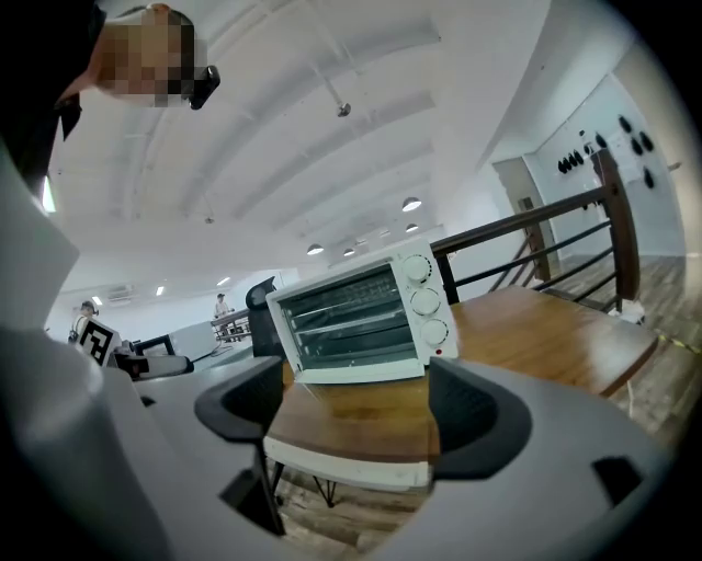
The depth of the spot at pixel [317, 179] is 3.57m.
Looking through the camera, the spot at pixel [257, 151] is about 2.30m away.
The spot at pixel [455, 294] has a depth from the camera of 0.72m.
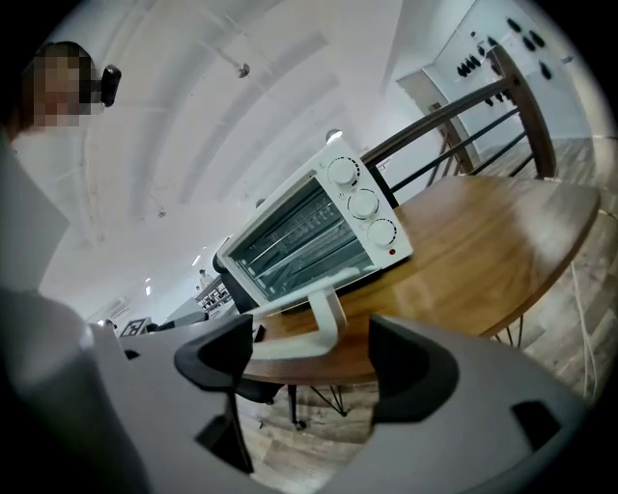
The depth of the spot at pixel [206, 164] is 2.97m.
Looking through the camera, the spot at pixel [266, 144] is about 3.63m away.
The spot at pixel [342, 178] has a depth from the camera of 0.22m.
